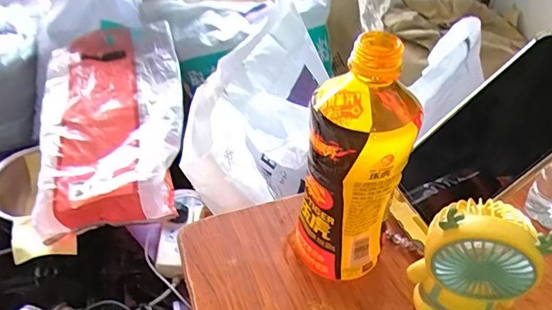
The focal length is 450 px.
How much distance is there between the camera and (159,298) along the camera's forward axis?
0.685 meters

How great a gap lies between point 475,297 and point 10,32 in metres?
1.105

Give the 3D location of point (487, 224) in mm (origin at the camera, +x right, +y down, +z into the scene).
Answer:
(126, 41, 265)

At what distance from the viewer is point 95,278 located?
733 millimetres

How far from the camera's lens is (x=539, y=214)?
411 mm

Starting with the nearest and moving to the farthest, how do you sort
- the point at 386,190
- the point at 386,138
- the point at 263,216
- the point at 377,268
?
the point at 386,138
the point at 386,190
the point at 377,268
the point at 263,216

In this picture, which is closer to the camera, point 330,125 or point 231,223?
point 330,125

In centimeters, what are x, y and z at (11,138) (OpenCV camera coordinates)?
(-68.5, -4.4, 115.5)

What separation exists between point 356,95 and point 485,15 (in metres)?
1.099

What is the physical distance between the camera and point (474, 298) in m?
0.296

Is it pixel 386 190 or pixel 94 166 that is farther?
pixel 94 166

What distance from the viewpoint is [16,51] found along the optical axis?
1022 mm

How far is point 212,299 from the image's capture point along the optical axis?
33.7 cm

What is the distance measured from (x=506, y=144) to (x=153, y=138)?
55.5 centimetres

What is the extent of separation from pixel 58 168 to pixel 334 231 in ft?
1.855

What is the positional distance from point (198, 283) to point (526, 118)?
273 millimetres

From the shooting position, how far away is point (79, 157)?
2.444 ft

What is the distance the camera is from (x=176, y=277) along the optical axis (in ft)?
2.337

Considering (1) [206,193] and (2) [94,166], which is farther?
(2) [94,166]

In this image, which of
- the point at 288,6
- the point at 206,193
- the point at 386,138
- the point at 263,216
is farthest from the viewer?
the point at 288,6

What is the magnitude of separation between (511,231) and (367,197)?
0.085 metres

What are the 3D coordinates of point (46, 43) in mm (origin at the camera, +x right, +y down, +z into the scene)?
(-516, -251, 1006)

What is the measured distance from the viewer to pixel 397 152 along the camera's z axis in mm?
271
